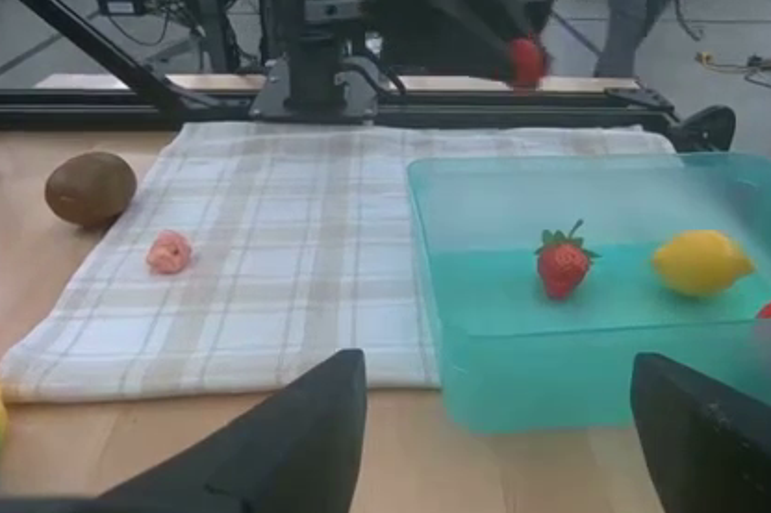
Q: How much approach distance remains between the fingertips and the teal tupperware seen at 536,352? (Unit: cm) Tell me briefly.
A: 13.8 cm from the fingertips.
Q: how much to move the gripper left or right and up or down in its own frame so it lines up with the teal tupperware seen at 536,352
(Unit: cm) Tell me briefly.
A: Shift 3.2 cm right and 5.9 cm down.
